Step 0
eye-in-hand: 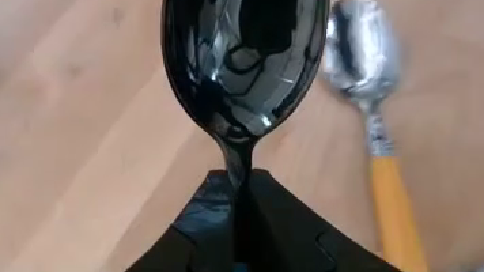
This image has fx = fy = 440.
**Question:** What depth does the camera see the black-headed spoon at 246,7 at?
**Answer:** 9.5 centimetres

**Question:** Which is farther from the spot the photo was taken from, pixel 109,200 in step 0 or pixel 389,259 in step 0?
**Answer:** pixel 109,200 in step 0

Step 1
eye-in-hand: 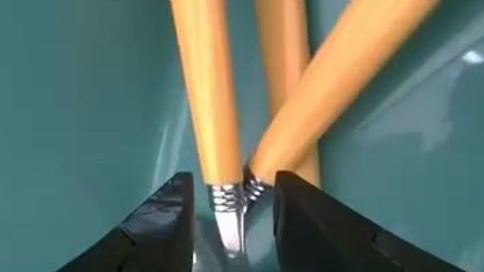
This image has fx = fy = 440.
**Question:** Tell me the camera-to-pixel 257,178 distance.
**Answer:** 13.6 centimetres

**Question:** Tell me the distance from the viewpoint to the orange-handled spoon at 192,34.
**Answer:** 11.9 centimetres

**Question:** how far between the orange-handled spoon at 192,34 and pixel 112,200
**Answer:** 7.6 centimetres

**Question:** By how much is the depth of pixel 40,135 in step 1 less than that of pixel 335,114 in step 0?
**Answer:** 11.7 centimetres

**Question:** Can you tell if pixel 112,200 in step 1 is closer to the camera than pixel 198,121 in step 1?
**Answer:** no

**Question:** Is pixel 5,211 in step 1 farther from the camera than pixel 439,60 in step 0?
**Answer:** no

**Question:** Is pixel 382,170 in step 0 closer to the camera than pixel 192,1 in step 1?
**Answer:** no

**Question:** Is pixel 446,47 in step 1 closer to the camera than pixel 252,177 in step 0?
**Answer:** no

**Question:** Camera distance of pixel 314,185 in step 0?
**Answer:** 23.3 centimetres

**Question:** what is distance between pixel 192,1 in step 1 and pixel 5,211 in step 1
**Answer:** 8.5 centimetres

